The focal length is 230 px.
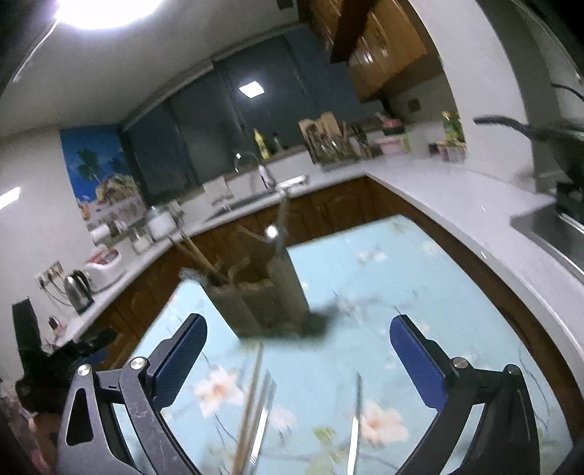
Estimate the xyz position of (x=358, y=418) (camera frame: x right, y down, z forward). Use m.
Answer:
(0.071, 0.190, 0.195)

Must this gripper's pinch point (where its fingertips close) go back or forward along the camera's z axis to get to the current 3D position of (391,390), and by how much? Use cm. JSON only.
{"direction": "forward", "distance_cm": 8.2}

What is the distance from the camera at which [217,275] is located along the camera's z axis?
0.378m

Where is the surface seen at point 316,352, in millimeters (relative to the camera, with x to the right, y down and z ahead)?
(30, 152, 310)

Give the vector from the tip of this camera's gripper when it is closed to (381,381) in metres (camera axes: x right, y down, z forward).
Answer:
(0.104, 0.124, 0.099)

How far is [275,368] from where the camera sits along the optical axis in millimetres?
309

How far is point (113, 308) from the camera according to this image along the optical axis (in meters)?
0.882

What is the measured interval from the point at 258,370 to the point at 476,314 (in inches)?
13.48

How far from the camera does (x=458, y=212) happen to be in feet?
1.317

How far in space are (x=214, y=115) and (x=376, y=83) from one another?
4.829ft

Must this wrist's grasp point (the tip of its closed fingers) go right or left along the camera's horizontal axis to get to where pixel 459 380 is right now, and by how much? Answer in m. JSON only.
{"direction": "right", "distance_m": 0.055}

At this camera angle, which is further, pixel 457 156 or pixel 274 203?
pixel 274 203

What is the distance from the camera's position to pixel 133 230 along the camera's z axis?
62.64 inches

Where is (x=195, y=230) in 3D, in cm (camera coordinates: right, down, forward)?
(-70.1, -13.8, 144.4)

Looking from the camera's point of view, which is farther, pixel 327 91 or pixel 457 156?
pixel 327 91

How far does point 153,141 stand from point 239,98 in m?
1.062

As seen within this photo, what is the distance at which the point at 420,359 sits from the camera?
0.235ft

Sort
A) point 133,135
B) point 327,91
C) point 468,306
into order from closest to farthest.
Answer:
point 468,306 < point 327,91 < point 133,135

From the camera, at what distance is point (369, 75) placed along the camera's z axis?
1.035 m

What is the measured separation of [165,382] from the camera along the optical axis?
0.208ft

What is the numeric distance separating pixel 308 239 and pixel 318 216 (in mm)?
168

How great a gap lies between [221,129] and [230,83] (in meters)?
0.481

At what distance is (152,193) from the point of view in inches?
81.96

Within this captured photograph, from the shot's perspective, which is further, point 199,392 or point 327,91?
point 327,91

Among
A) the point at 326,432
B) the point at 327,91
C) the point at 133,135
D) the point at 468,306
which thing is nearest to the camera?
the point at 326,432

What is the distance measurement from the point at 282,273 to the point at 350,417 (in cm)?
21.7

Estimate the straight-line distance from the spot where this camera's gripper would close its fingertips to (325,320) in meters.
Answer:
0.256
